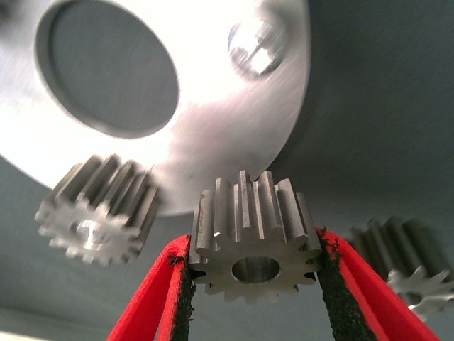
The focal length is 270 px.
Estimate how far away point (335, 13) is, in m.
0.086
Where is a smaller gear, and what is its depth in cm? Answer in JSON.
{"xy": [98, 213], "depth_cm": 10.1}
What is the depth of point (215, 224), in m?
0.077
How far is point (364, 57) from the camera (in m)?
0.094
